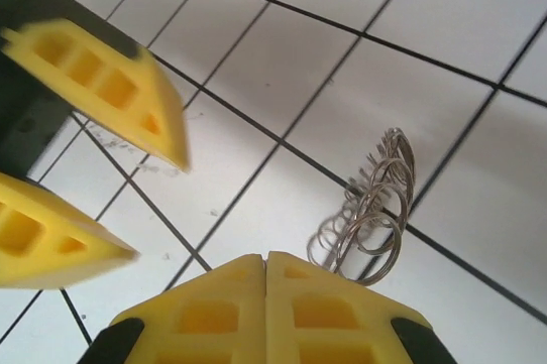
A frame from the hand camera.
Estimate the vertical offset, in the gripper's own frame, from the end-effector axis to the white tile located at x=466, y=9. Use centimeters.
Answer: Go 2.6 cm up.
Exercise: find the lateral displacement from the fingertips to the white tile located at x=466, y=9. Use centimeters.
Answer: Looks like 13.8 cm to the right.
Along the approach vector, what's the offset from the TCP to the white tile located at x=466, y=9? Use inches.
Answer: About 8.1 in along the axis.
